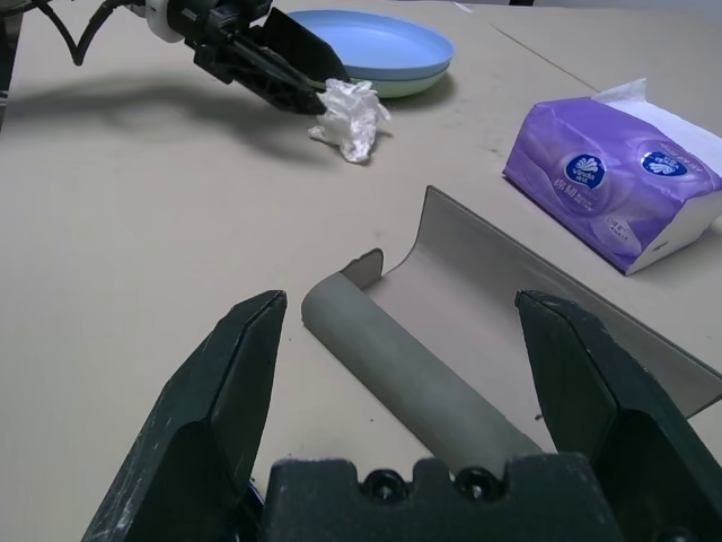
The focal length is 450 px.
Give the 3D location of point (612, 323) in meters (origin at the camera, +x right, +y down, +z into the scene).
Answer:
(0.109, 0.023, 0.188)

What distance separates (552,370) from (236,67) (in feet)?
0.89

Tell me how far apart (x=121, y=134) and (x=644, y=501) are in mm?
343

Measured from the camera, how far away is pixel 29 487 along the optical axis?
0.15 metres

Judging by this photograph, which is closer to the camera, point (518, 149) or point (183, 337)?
point (183, 337)

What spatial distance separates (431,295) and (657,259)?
0.552ft

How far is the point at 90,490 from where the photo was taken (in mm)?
151

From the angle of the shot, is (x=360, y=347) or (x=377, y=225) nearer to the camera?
(x=360, y=347)

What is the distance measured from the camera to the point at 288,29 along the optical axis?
0.33 metres

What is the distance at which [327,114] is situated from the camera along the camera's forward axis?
1.058 ft

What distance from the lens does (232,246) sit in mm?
247

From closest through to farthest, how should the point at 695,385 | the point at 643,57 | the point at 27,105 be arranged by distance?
the point at 695,385, the point at 27,105, the point at 643,57

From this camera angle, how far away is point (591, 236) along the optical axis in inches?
11.41

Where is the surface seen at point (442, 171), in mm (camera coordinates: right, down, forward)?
(67, -75, 339)

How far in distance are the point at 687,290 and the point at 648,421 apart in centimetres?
26.3

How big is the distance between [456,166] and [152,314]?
244 millimetres

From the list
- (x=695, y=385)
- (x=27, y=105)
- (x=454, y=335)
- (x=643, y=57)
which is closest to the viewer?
(x=695, y=385)

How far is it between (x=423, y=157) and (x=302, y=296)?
0.580ft

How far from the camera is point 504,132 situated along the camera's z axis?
15.86 inches

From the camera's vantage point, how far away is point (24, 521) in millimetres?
142

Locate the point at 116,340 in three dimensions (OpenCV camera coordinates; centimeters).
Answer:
(-10.4, 3.1, 19.4)

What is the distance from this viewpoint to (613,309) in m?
0.19

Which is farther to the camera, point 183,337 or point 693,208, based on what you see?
point 693,208
